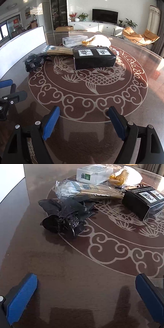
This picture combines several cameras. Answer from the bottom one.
The distance between the lens and pixel 63,274 is 12 cm.
The Euclidean distance from the white container at 92,174 to pixel 124,243 measures 17 cm.
Behind pixel 24,313, at a greater camera distance, sits pixel 124,243, by 6 cm.
From the viewpoint of this photo, the white container at 92,174 is 22 cm away.
The distance of pixel 24,313 from pixel 60,324 is about 4 cm.
Straight-line distance, pixel 156,256 to pixel 107,213: 10 cm.
Pixel 106,253 lies at roughly 14 cm from the camera.
Pixel 156,256 is at a depth of 15 cm.
